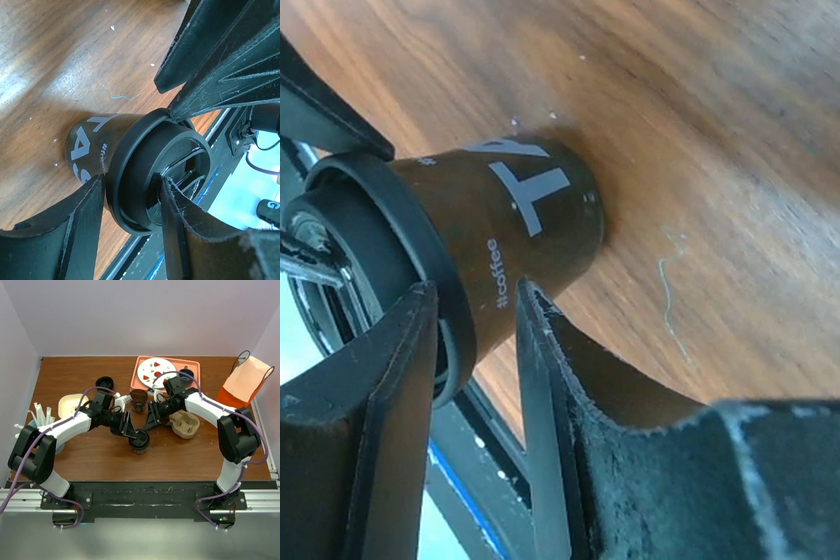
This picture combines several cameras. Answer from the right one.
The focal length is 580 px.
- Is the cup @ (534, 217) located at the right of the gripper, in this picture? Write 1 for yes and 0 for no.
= 1
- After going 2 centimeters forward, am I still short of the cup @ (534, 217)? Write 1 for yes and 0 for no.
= 1
